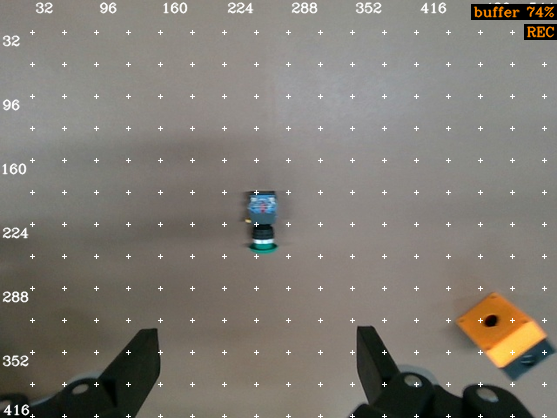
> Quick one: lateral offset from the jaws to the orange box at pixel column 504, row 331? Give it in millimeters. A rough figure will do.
right: 311 mm
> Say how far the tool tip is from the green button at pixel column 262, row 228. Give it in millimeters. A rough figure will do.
around 278 mm
